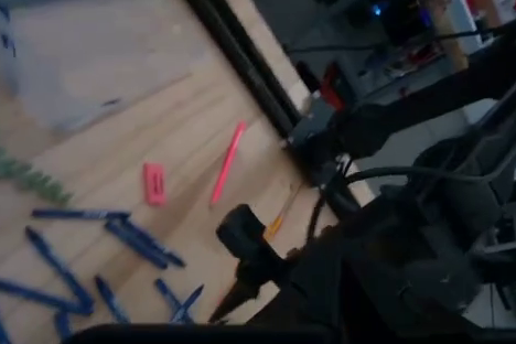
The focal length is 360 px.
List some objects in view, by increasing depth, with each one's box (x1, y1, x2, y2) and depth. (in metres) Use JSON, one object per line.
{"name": "blue pen", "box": [54, 311, 72, 341], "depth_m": 0.306}
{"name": "blue pen", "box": [25, 226, 94, 308], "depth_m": 0.310}
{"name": "blue pen", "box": [31, 208, 130, 221], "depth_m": 0.321}
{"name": "blue pen", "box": [95, 276, 130, 324], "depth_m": 0.341}
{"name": "blue pen", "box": [105, 221, 168, 269], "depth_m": 0.376}
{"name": "blue pen", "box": [120, 218, 186, 268], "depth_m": 0.389}
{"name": "blue pen", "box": [154, 278, 194, 324], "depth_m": 0.396}
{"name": "red pencil", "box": [211, 121, 247, 205], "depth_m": 0.496}

